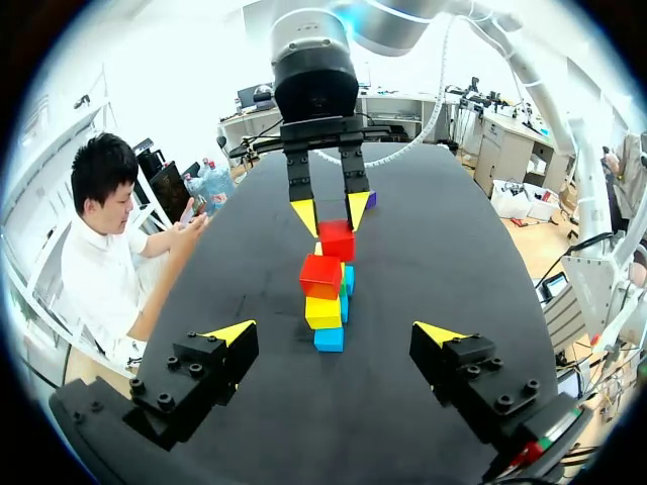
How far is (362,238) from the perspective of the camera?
0.372 metres

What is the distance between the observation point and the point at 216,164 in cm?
180.3

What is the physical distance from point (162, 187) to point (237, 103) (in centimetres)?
180.6

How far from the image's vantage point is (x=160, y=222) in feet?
4.209

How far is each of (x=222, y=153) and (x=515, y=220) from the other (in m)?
3.294

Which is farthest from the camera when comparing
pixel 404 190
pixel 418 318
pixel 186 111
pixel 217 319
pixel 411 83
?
pixel 411 83

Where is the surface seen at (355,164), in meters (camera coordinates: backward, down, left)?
(-0.190, -0.079, -0.021)

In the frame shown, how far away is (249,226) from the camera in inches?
17.00

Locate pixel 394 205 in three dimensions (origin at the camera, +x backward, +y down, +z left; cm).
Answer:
(-42.7, -8.7, -12.8)

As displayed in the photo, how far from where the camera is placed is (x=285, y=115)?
165mm

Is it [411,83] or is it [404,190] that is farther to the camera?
[411,83]

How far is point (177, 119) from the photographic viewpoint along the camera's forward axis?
5.191 feet

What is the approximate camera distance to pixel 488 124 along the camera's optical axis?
1.333 m

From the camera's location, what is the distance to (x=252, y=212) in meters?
0.469

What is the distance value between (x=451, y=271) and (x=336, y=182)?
1.132 feet

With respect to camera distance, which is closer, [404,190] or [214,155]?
[404,190]

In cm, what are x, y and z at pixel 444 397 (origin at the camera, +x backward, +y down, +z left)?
(-6.1, 6.0, -4.4)

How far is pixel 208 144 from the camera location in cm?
213.3

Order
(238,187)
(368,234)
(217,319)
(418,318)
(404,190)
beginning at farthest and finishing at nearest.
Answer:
(238,187), (404,190), (368,234), (217,319), (418,318)

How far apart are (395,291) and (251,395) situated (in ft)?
0.802

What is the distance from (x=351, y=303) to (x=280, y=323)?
0.337 ft

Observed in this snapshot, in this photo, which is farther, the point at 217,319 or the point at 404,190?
the point at 404,190

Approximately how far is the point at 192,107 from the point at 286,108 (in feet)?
9.162
